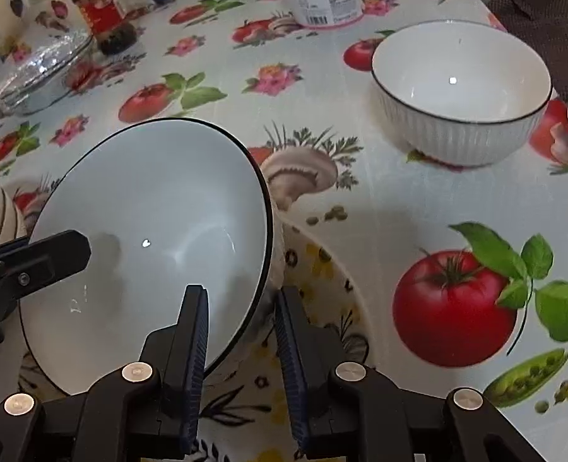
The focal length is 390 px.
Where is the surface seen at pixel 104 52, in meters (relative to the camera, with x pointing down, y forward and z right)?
(-0.274, 0.507, -0.273)

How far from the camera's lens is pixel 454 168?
240 mm

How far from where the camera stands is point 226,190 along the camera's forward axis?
157 millimetres

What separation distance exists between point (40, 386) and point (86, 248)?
0.084 m

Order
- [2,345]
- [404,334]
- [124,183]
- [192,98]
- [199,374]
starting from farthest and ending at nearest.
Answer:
1. [192,98]
2. [2,345]
3. [404,334]
4. [124,183]
5. [199,374]

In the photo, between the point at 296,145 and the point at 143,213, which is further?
the point at 296,145

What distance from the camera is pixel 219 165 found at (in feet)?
0.502

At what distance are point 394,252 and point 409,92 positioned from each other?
112 mm

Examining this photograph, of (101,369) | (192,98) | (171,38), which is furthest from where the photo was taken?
(171,38)

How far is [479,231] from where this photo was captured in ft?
0.685

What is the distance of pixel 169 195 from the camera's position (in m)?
0.168

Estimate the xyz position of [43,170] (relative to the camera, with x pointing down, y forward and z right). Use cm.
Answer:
(-6.2, 36.0, -25.9)

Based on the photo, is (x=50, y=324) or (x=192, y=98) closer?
(x=50, y=324)

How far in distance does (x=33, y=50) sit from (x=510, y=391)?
82.4 centimetres

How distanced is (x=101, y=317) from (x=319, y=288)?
0.099 meters

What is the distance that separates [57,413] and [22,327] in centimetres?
8.3

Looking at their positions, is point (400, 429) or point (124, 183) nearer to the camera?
point (400, 429)

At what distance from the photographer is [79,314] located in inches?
6.01

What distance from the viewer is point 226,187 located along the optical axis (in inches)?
6.16

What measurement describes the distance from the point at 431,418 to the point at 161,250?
0.137m

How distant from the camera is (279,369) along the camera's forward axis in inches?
7.21

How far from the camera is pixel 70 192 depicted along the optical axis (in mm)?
159

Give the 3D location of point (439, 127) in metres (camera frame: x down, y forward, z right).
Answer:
(-0.052, 0.186, 0.082)
